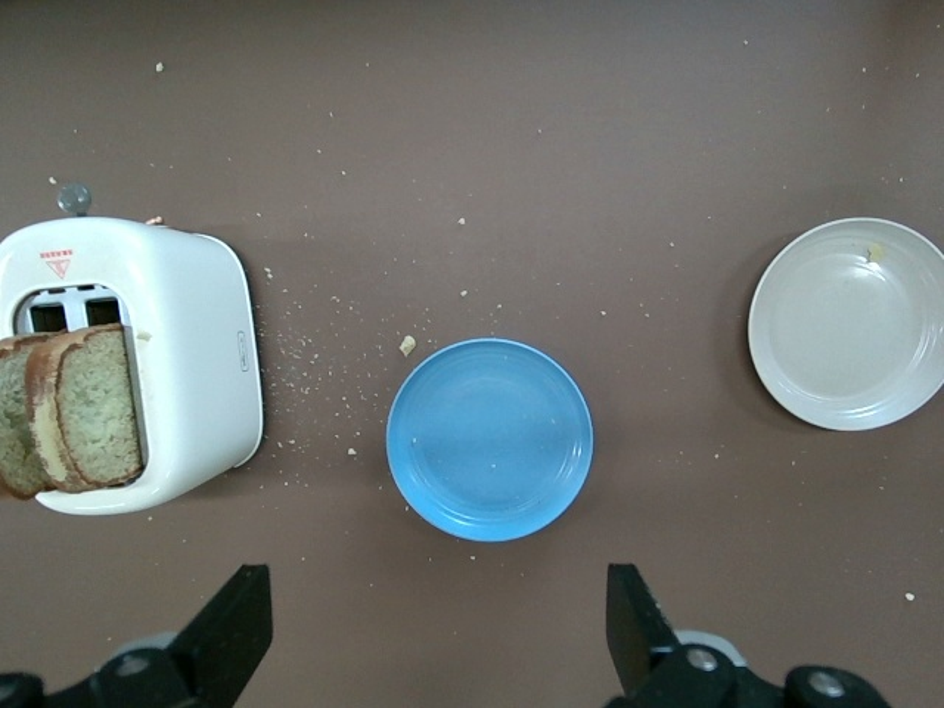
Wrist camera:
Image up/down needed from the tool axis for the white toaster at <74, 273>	Up.
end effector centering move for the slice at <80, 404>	248 millimeters left and 15 millimeters up.
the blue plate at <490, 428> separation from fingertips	400 millimeters.
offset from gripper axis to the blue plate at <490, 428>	23 millimeters right and 40 millimeters down.
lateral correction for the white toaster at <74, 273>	Left.
